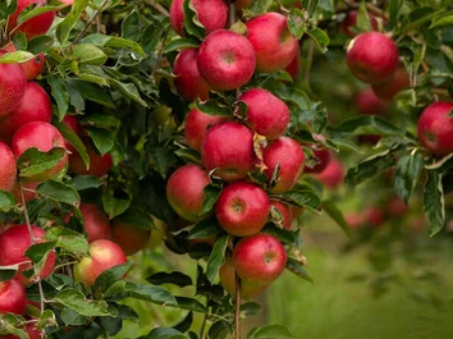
- Could you estimate how far the apple cluster at (255, 110) is from the camera, in cm? Roughly is fine.
- 167 cm.
- Find the depth of the green leaf at (434, 201). [cm] Roughly is fine.
- 188 cm.
- In this photo, does pixel (26, 172) lie less than 90 cm from the point the shot was taken from? Return a boolean.
- False
- Is pixel (238, 141) more than 300 cm from where the picture was taken? Return a boolean.
- False
- What's the z-distance of pixel (28, 101) from the camera, in cm? Roughly is fine.
- 159 cm.
- What distance separates pixel (238, 141) from the apple cluster at (255, 110), in cm? Roughly is fine.
- 5 cm.
